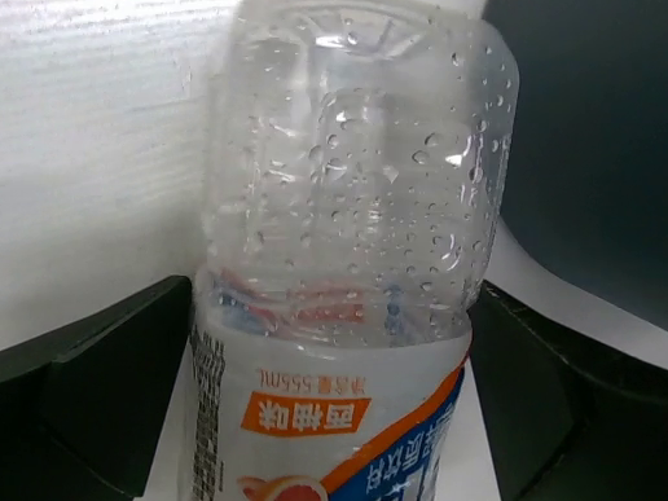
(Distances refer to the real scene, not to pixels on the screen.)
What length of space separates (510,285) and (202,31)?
5.43 inches

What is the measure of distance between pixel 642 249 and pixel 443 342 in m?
0.057

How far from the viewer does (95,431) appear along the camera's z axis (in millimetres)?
97

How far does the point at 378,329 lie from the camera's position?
0.370 ft

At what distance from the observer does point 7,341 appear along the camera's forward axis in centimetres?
14.2

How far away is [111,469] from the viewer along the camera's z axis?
0.104 metres

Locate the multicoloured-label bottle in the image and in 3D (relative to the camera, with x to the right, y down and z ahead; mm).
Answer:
(352, 238), at (5, -3, 129)

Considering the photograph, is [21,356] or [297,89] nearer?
[21,356]

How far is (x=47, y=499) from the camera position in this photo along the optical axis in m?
0.083

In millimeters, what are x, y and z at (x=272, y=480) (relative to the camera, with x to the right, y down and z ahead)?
(-13, 47, 106)

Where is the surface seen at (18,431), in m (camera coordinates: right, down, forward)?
(-0.046, 0.026, 0.075)

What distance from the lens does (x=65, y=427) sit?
0.087 meters

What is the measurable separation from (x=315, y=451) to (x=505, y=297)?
0.057 meters

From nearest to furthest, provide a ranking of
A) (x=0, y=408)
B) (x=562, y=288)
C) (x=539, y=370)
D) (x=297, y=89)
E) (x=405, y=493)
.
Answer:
1. (x=0, y=408)
2. (x=539, y=370)
3. (x=405, y=493)
4. (x=297, y=89)
5. (x=562, y=288)

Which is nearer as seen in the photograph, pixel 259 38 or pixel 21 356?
pixel 21 356

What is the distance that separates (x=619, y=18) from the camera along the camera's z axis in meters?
0.107

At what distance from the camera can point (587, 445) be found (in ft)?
0.243
